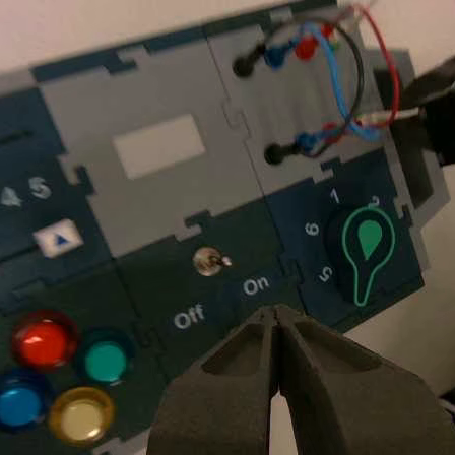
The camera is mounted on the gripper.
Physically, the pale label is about 1.9 inches in length.
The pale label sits 10.0 inches from the camera.
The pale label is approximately 1.0 inches in width.
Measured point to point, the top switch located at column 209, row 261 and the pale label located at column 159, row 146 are 2.9 inches apart.
